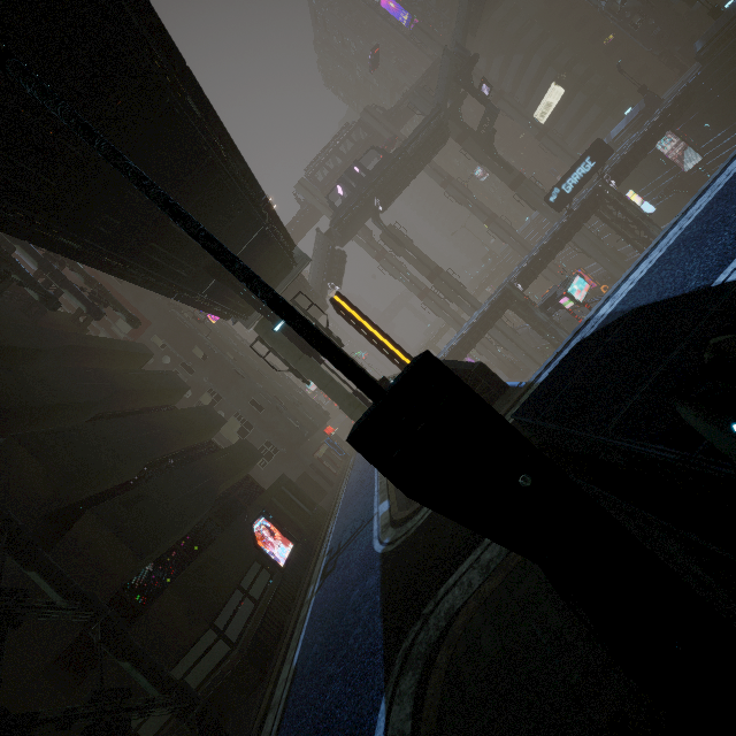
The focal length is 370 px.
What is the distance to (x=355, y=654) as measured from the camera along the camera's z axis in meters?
6.81

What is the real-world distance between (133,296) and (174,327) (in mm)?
4061

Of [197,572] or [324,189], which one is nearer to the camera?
[197,572]

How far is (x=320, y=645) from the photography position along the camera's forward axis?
332 inches

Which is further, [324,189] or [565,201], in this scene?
[324,189]

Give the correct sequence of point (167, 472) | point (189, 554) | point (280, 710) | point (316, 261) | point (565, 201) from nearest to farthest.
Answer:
1. point (280, 710)
2. point (189, 554)
3. point (167, 472)
4. point (565, 201)
5. point (316, 261)

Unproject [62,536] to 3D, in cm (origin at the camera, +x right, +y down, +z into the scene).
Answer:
(-856, 472, 1031)

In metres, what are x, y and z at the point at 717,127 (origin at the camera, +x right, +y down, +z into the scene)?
(35.60, -24.57, 37.53)

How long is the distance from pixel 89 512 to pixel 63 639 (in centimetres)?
342

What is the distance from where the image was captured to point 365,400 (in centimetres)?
1711

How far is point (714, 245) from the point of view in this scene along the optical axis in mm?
7102

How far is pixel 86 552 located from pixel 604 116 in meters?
79.9

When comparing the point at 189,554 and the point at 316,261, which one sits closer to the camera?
the point at 189,554

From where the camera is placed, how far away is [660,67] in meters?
56.3

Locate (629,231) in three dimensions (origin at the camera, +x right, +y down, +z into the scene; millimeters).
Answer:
(27660, -14407, 38906)

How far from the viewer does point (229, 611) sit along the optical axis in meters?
11.1

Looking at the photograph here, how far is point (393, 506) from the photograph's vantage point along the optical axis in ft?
38.3

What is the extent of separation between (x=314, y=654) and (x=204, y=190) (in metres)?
13.1

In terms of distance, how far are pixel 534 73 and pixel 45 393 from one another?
254 feet

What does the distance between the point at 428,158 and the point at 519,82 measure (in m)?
38.3

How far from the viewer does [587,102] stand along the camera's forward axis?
58.5 m

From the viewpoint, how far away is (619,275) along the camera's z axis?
45.7 m

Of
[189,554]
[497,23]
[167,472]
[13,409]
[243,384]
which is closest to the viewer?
[13,409]
